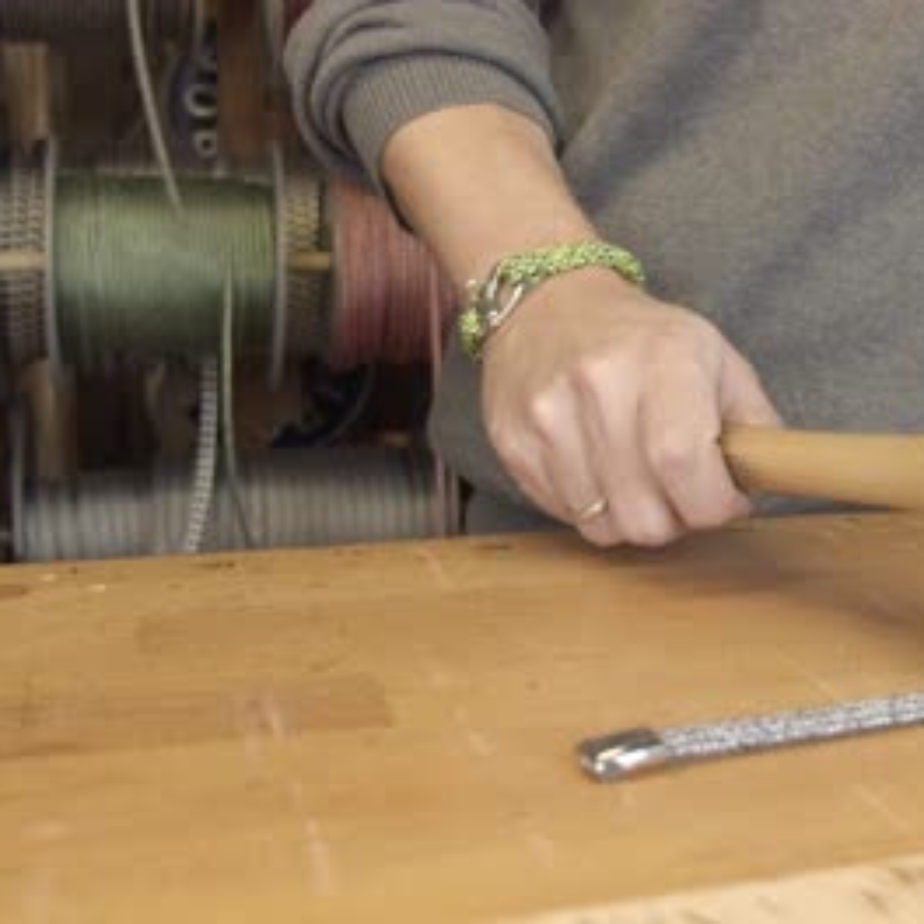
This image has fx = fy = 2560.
length of the spool of wire at (229, 526): 0.26 metres
camera-to-spool of wire at (229, 526) distance: 1.58 metres
